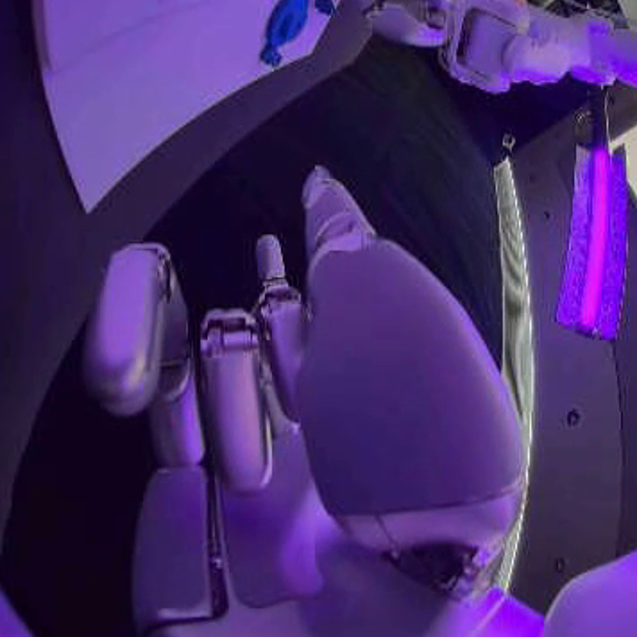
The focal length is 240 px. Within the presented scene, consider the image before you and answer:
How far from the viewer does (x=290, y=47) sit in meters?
0.252

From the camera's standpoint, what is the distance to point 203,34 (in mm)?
124

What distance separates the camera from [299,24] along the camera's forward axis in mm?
187

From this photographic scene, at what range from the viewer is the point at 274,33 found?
181 mm

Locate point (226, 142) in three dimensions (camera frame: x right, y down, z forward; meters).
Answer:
(-0.148, -0.215, 0.323)

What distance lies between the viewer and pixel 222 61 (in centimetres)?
16.9

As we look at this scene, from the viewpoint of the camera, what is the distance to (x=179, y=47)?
11.6 centimetres

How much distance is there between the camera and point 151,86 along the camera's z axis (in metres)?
0.121

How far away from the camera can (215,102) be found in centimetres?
21.0

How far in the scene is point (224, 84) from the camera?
0.659 feet

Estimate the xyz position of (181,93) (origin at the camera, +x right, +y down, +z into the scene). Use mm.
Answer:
(-124, -152, 157)
